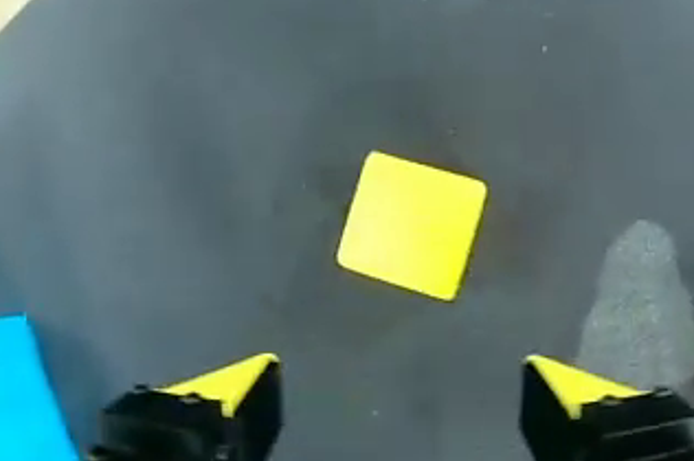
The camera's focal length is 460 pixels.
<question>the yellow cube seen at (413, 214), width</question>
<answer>3.1 cm</answer>
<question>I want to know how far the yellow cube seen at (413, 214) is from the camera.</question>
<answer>11.2 cm</answer>
